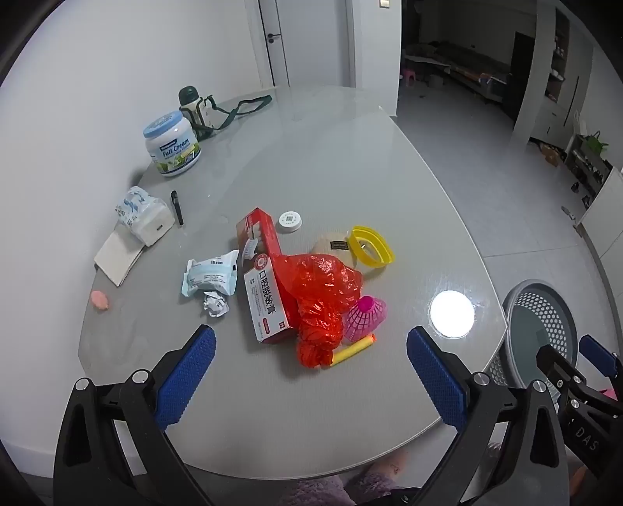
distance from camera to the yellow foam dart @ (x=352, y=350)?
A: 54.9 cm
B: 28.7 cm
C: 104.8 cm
B
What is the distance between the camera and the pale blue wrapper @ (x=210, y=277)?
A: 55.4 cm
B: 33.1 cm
B
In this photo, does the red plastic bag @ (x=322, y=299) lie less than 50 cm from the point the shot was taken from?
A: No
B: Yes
B
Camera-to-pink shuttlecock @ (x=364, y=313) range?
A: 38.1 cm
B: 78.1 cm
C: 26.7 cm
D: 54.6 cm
C
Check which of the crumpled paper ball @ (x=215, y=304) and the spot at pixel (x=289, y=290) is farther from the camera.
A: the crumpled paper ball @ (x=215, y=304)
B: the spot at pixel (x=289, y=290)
A
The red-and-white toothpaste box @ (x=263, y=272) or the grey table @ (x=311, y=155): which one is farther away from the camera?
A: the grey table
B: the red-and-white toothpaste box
A
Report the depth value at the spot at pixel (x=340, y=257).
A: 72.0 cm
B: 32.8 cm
B
